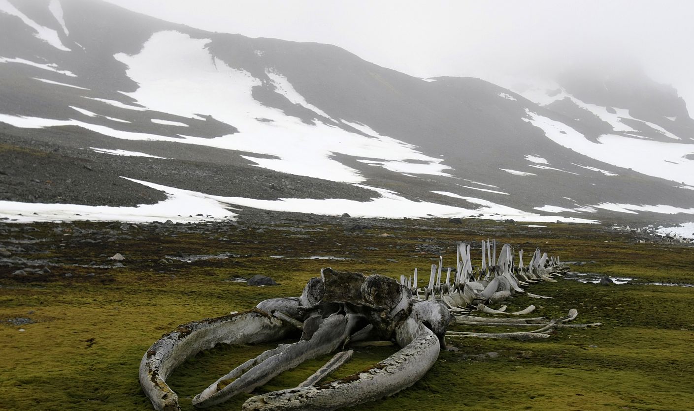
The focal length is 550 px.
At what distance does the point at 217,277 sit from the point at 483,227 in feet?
125

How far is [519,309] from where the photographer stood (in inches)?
452

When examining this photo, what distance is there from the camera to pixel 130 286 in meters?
11.6

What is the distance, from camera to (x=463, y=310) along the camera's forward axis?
33.4 feet

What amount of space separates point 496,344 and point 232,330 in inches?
150

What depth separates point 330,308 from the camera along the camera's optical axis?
22.7ft

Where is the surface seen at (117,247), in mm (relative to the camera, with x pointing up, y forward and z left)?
(-1370, 17801, 7435)

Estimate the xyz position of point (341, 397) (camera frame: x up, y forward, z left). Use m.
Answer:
(-1.64, 4.66, 0.05)

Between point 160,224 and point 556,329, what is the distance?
20.8 metres

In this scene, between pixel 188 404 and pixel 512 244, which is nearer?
pixel 188 404

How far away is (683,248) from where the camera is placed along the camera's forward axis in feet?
116

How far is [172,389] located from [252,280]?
326 inches

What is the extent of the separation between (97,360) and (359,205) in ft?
165

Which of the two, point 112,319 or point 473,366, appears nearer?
point 473,366

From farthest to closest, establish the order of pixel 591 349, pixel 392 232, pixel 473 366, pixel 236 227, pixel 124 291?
pixel 392 232, pixel 236 227, pixel 124 291, pixel 591 349, pixel 473 366

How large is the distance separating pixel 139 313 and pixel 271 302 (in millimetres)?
2753

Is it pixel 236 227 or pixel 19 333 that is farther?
pixel 236 227

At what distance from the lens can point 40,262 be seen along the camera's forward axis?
13457 millimetres

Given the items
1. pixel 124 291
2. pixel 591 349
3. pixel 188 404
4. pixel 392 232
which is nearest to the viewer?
pixel 188 404

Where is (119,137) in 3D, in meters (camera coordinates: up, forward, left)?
(8.85, 71.80, 29.69)

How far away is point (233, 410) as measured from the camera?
4628 mm

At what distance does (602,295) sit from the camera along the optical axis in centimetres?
1389

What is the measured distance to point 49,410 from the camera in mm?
4476
